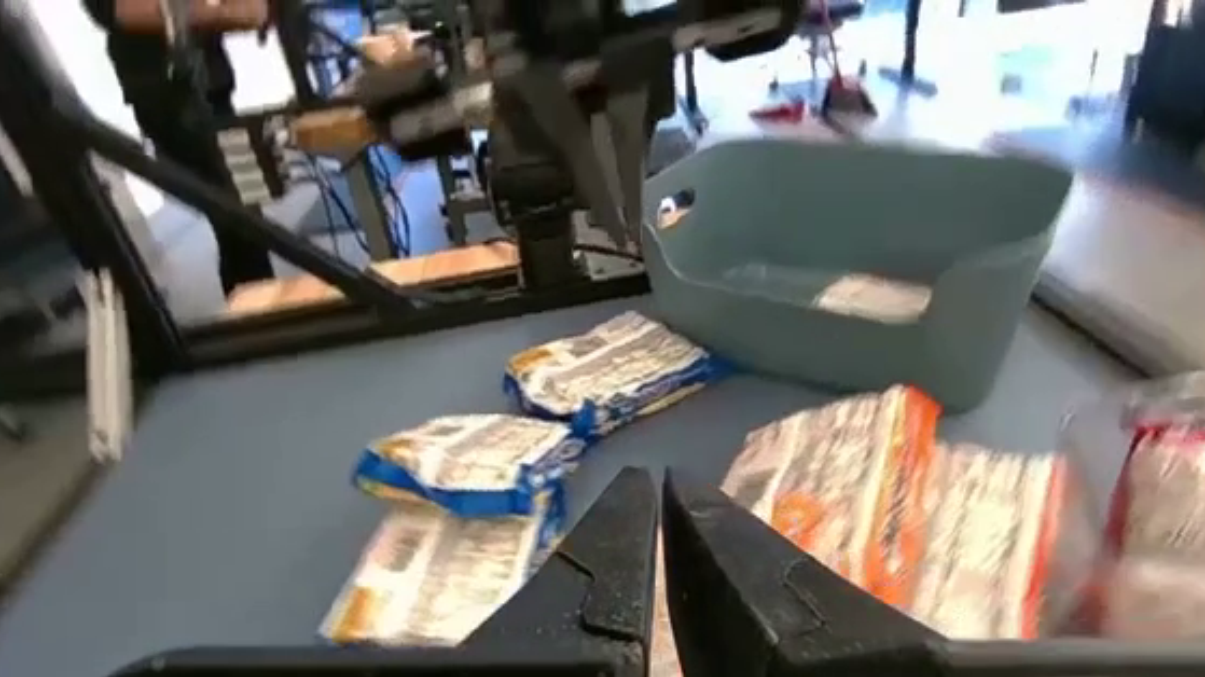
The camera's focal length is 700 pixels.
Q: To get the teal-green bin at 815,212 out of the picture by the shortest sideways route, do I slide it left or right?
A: Right.
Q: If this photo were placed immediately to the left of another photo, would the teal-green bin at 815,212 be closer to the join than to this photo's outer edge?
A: Yes.
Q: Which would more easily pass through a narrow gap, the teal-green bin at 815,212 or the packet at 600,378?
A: The packet.
